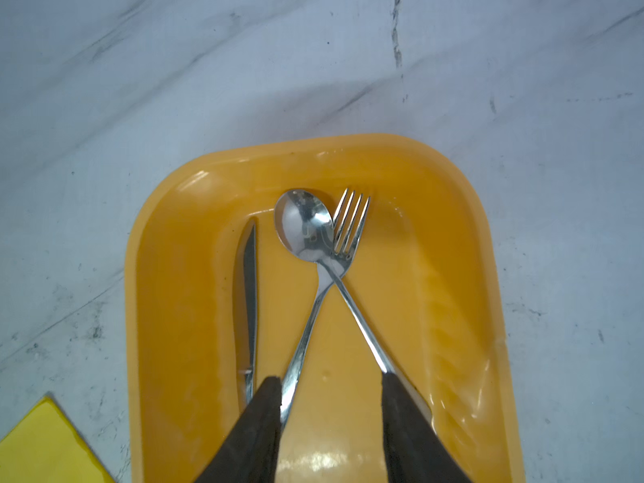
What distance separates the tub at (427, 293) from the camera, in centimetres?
17.8 cm

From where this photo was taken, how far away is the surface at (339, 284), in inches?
7.1 in

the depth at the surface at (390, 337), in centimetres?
18.0 cm

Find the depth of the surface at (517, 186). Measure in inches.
7.2 in

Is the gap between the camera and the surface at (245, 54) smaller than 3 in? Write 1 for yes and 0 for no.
0

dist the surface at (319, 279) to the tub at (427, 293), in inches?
2.8 in

